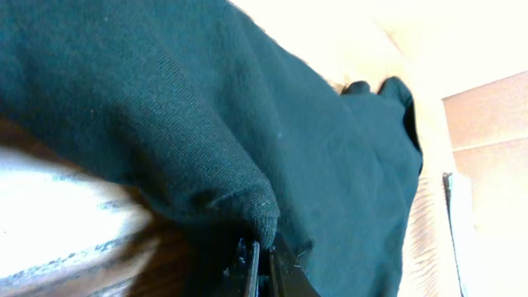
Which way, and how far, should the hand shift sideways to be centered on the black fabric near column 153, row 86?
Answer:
0.040 m left
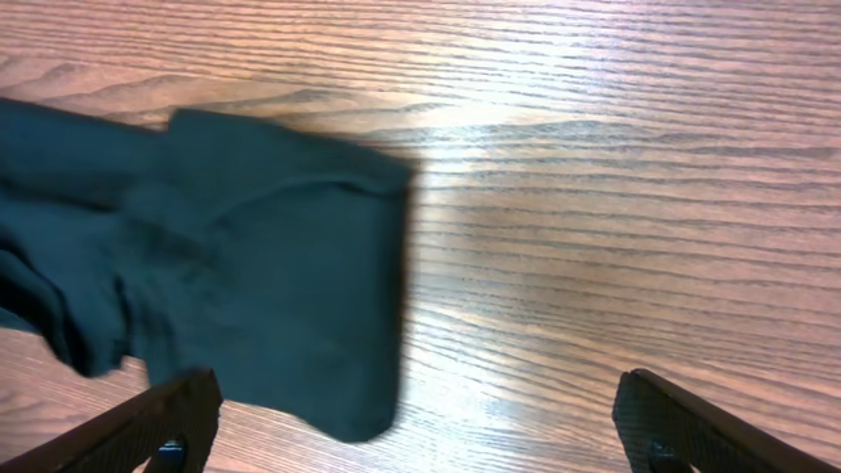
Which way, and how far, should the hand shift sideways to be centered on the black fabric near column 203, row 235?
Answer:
0.147 m left
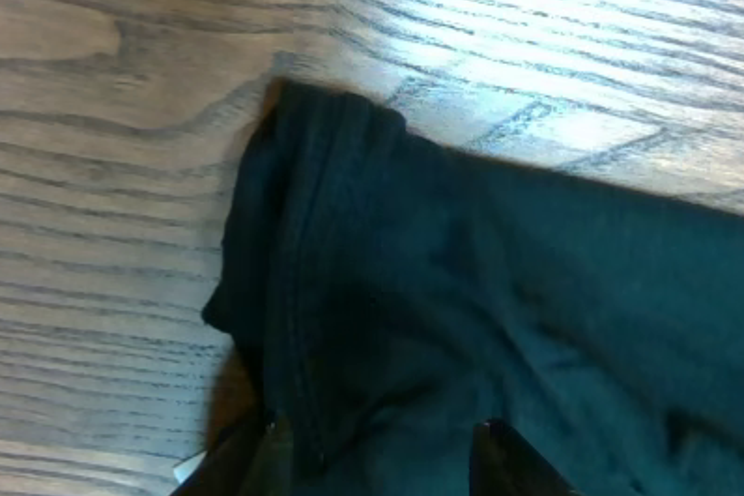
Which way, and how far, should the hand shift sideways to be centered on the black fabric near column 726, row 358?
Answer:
0.099 m right
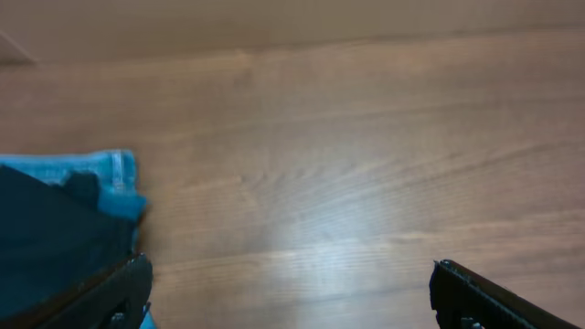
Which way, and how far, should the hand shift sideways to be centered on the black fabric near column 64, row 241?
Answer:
0.241 m left
